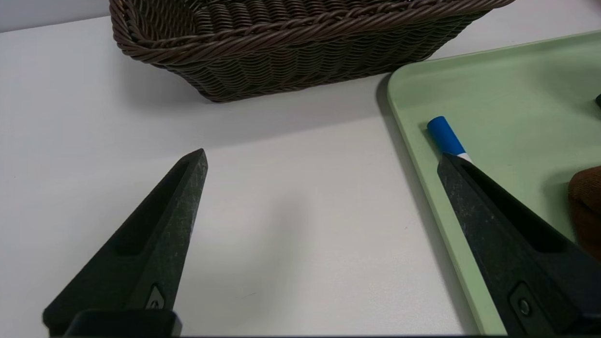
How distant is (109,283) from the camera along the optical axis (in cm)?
6.5

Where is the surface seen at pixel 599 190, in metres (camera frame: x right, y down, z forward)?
(0.208, 0.015, 0.218)

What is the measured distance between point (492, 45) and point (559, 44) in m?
0.061

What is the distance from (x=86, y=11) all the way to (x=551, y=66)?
510 mm

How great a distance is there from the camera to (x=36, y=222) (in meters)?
0.255

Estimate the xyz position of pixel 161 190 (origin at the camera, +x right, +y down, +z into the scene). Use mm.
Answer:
(-43, 7, 95)

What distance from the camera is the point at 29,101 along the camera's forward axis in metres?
0.315

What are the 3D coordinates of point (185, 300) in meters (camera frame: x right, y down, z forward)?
(-0.084, 0.095, 0.224)

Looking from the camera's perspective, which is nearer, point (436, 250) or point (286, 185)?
point (436, 250)

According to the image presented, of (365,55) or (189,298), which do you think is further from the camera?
(365,55)

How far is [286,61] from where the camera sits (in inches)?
9.72

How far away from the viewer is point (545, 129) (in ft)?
0.903

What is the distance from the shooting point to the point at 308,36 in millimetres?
205

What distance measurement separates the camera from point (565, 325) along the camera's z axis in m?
0.065

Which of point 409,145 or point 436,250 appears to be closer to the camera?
point 436,250

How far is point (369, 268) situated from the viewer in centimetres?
23.0

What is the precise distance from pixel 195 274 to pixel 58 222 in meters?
0.129

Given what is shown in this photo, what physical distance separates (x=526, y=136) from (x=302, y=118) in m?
0.197

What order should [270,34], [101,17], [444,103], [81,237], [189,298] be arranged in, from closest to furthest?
[270,34], [189,298], [81,237], [444,103], [101,17]

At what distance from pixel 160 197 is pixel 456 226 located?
0.219m

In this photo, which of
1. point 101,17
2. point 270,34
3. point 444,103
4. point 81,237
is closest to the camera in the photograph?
point 270,34

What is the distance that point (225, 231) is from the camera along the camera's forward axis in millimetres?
246

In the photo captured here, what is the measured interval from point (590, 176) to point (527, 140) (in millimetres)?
55
